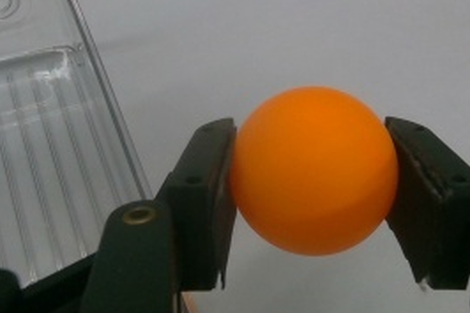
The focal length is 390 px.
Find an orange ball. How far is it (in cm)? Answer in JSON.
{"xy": [299, 186], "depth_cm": 7.5}
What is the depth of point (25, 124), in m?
0.191
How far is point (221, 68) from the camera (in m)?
0.235
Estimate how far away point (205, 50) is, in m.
0.239
